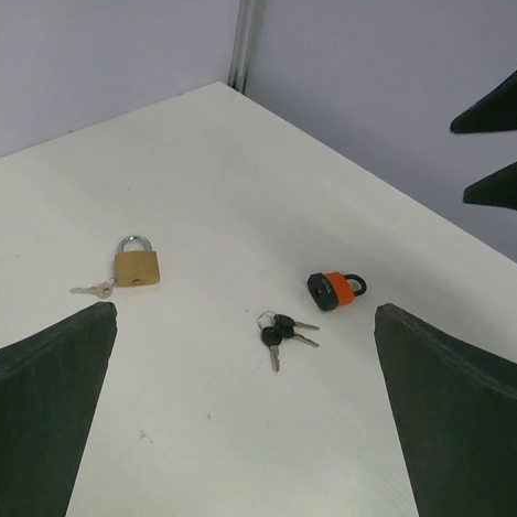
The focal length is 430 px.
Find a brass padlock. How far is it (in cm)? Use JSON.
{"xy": [135, 266], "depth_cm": 48.5}
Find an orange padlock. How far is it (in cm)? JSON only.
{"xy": [331, 290], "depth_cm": 50.1}
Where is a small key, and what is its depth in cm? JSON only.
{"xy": [271, 337], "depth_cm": 46.5}
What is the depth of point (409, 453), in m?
0.118
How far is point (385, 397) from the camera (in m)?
0.446
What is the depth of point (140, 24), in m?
0.633
